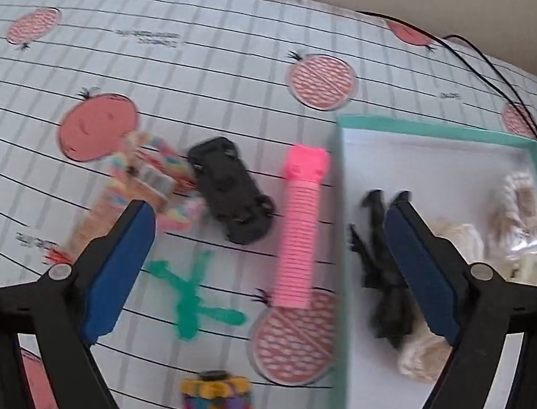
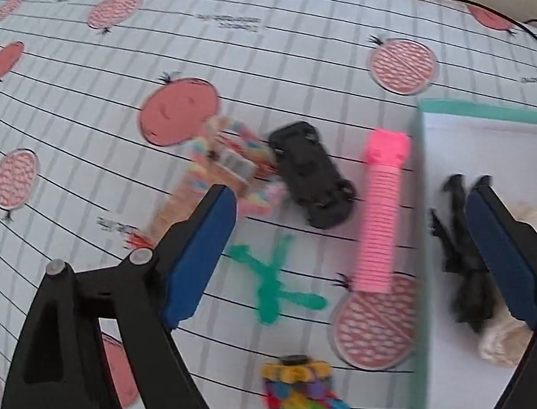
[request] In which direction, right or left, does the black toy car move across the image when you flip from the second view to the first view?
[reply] left
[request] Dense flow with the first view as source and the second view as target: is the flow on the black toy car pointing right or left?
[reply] right
